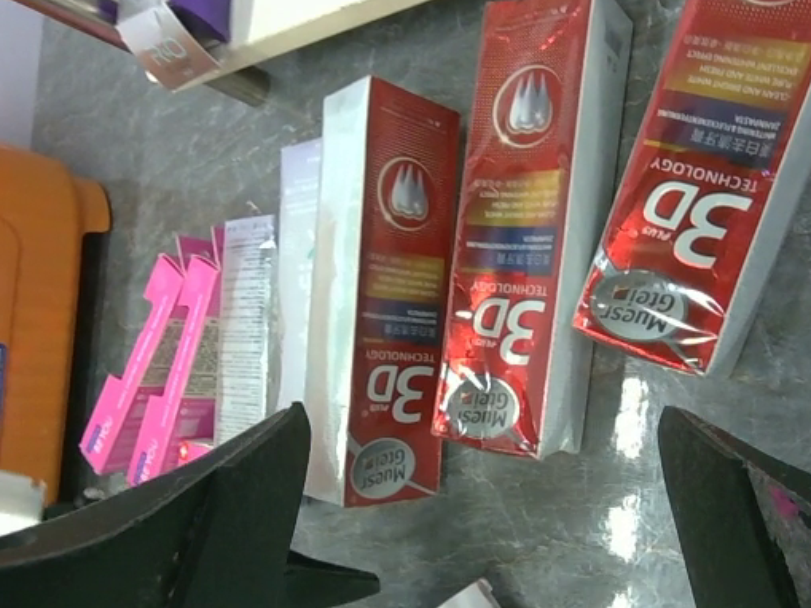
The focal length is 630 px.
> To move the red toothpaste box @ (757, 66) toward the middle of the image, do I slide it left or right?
Left
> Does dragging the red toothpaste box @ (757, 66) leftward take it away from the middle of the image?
No
